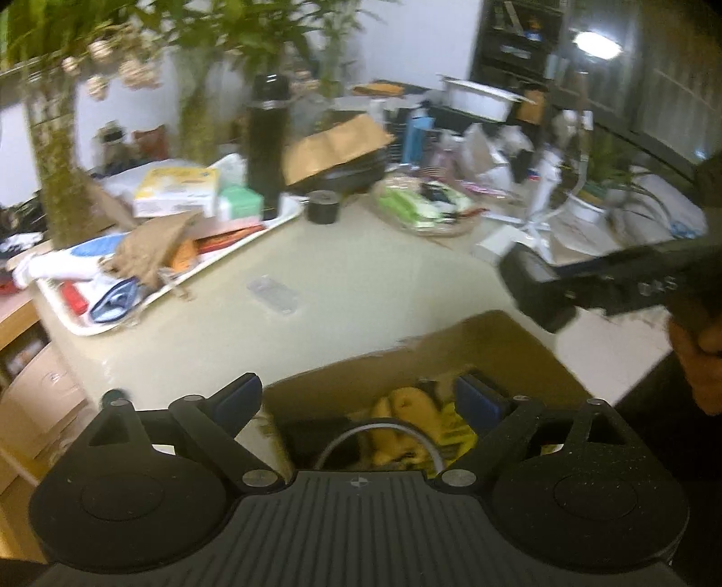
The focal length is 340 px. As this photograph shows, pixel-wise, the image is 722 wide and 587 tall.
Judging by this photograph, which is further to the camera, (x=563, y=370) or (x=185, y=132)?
(x=185, y=132)

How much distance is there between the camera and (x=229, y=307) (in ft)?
1.204

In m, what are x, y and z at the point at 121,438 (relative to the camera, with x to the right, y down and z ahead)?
(-0.068, 0.041, 0.071)

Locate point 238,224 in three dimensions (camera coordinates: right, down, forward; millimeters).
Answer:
(-180, -103, 468)

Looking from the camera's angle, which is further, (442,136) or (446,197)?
(442,136)

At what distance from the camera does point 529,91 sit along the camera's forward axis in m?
1.138

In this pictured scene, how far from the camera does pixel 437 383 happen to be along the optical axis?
303 mm

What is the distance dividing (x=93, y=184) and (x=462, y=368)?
1.809 ft

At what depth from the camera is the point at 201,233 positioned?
427 millimetres

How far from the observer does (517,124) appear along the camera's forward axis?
3.991 feet

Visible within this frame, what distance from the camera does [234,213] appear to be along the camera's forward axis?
1.486ft

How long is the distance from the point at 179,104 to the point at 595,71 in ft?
7.595

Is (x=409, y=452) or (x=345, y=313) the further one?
(x=345, y=313)

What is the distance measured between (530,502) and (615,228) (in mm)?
2007

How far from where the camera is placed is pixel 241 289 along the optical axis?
395 millimetres

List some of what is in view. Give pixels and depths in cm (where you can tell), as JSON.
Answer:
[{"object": "thin grey ring", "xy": [380, 434]}, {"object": "cardboard box", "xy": [475, 348], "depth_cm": 31.8}]

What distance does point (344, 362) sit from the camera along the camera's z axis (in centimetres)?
22.9

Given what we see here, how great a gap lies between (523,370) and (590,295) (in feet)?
0.526
